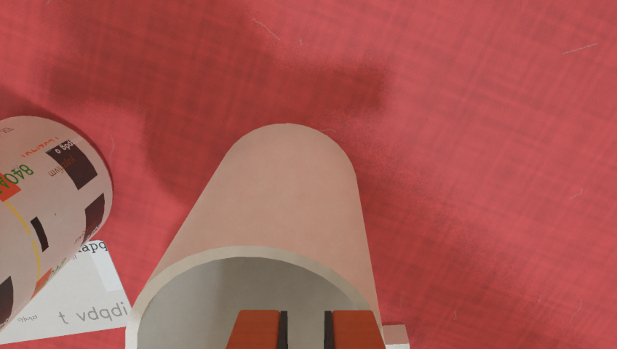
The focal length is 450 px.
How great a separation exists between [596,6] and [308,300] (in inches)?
6.51

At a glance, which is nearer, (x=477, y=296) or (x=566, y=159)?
(x=566, y=159)

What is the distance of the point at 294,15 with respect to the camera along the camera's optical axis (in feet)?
0.612

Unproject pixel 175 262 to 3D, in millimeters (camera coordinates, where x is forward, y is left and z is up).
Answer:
(107, 31, -21)

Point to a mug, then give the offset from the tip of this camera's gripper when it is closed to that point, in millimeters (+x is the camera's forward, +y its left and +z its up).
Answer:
(265,215), offset (13, 11, 27)

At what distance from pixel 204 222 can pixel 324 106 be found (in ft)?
0.313

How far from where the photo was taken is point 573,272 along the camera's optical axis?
227 millimetres

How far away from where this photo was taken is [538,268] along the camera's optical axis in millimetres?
227

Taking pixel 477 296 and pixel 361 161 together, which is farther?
pixel 477 296

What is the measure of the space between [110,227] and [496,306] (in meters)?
0.201

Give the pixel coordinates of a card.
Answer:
(75,299)

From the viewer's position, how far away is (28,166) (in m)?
0.168

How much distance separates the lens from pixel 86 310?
24.4cm

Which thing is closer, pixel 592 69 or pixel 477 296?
pixel 592 69

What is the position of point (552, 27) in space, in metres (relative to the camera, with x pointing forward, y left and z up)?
(0.185, -0.100, 0.060)

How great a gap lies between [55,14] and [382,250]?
0.593 feet

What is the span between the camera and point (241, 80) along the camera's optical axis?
0.197 meters

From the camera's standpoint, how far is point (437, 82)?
194mm

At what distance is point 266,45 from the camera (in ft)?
0.627
